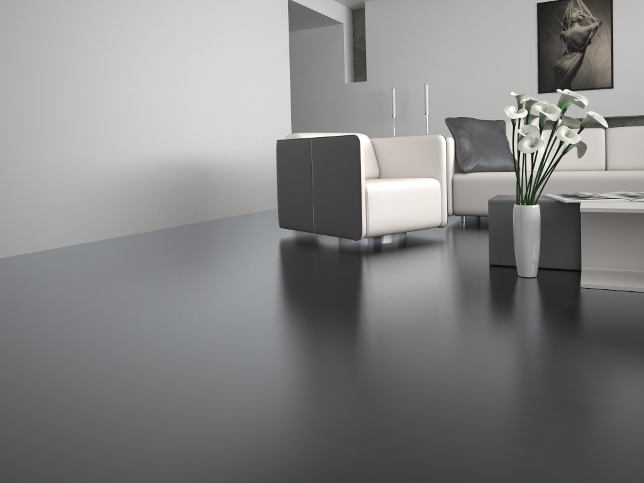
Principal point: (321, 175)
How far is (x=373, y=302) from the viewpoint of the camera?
2036 mm

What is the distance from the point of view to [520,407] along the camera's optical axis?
3.86 feet

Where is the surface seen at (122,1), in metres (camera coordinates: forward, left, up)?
(4.01, 1.45, 1.26)

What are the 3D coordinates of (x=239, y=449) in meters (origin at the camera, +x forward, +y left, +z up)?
(1.04, 0.16, -0.52)

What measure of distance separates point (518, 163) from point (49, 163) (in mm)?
2793

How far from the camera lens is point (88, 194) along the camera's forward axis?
3741 millimetres

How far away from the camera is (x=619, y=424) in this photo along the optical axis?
109 cm

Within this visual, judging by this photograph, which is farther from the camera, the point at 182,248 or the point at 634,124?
the point at 634,124

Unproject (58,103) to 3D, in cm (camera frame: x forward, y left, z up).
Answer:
(355, 169, 46)

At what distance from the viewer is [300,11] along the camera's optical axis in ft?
21.7

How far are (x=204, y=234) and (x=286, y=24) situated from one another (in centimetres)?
295

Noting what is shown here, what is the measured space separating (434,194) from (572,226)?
114cm

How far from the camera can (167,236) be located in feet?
12.9

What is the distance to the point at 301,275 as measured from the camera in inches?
100.0

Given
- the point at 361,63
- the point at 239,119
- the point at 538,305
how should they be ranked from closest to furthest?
1. the point at 538,305
2. the point at 239,119
3. the point at 361,63

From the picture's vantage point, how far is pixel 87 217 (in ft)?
12.2

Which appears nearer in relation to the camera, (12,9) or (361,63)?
(12,9)

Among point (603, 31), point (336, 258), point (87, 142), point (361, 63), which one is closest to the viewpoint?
point (336, 258)

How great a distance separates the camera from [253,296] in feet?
7.13

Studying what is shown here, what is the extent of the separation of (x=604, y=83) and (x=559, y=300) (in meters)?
4.65

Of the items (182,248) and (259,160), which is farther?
(259,160)

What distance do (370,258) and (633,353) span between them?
1.54 metres

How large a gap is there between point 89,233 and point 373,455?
126 inches
